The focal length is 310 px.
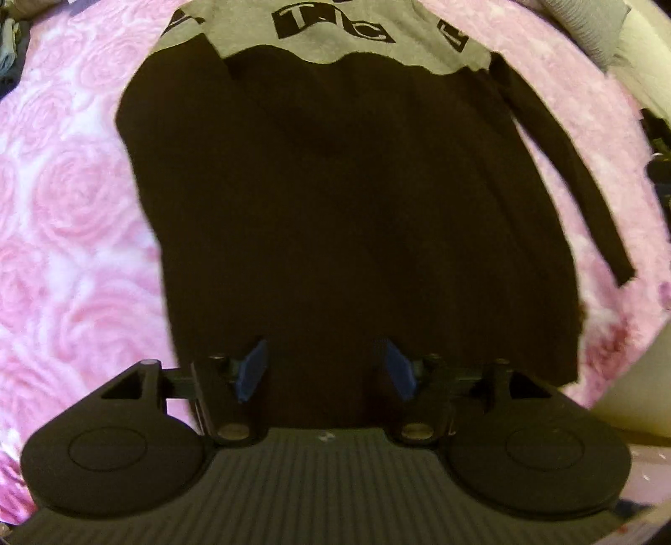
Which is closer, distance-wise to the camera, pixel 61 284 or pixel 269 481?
pixel 269 481

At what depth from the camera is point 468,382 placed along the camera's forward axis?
85mm

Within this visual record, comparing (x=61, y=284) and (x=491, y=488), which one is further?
(x=61, y=284)

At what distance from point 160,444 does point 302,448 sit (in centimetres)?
3.0

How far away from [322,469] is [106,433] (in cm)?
4.9

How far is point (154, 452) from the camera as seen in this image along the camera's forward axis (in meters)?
0.048

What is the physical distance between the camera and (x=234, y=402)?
0.073 meters

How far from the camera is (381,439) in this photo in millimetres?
59

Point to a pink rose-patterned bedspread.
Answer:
[71, 218]

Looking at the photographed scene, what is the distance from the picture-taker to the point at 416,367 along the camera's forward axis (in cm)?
9.7

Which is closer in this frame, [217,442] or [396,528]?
[396,528]

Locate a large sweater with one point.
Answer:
[344, 201]

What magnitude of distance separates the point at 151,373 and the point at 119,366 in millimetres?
94

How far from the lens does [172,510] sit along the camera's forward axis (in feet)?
0.115

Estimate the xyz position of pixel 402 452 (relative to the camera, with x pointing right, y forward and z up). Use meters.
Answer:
(0.015, 0.055, -0.038)

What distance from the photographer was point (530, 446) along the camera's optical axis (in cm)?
4.7

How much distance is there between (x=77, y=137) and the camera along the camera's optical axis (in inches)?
6.80

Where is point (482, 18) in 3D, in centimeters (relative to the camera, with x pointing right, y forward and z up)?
(29.5, 39.9, 47.6)

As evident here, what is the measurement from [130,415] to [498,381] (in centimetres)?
9.9
